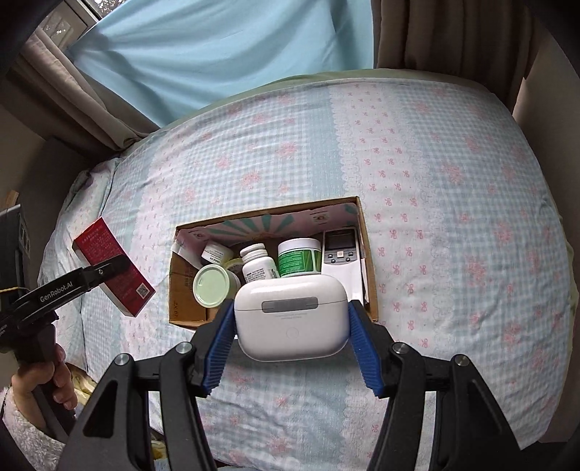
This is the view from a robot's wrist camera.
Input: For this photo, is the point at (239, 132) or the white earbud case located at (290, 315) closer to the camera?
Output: The white earbud case located at (290, 315).
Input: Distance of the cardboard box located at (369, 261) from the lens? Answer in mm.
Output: About 257 mm.
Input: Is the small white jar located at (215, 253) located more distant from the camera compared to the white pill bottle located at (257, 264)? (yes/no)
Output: Yes.
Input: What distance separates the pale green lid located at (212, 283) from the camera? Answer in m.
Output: About 0.323 m.
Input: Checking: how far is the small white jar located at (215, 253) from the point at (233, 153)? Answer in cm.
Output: About 28.5 cm.
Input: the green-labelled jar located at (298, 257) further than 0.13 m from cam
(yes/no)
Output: Yes.
